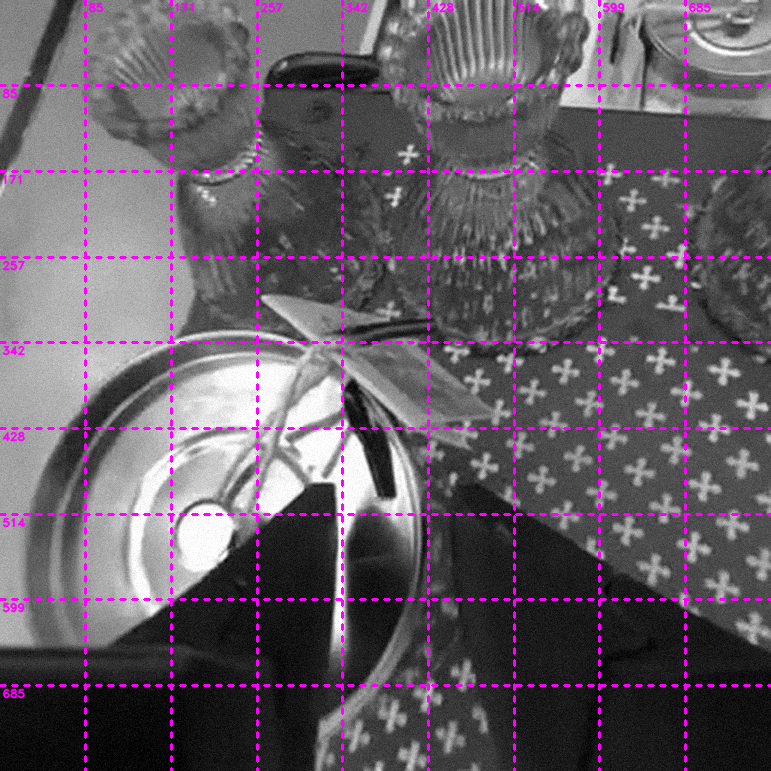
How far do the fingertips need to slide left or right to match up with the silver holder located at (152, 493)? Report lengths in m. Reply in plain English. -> 0.041 m to the left, more or less.
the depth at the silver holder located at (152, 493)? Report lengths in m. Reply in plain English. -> About 0.124 m.
